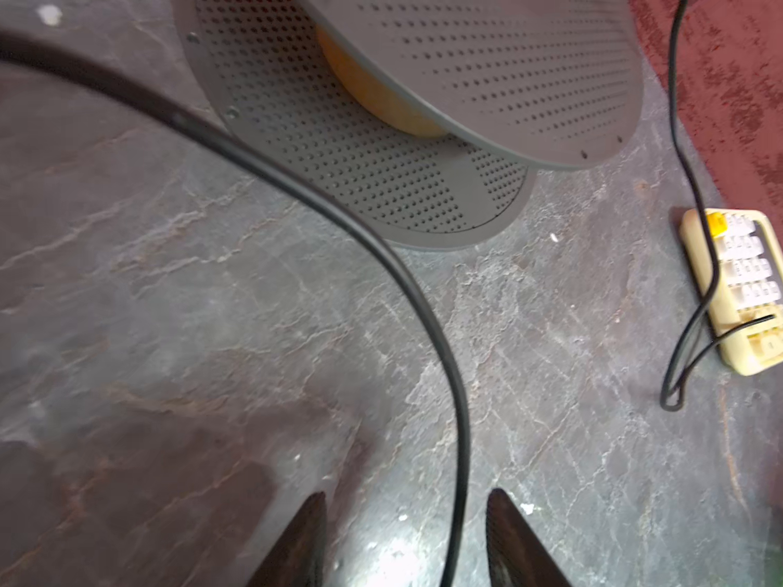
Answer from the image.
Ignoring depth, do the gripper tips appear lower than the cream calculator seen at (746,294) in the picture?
Yes.
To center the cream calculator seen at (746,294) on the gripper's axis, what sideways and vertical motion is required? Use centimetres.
26 centimetres right / 2 centimetres down.
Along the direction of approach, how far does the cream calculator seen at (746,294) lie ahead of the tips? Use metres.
Approximately 0.18 metres.
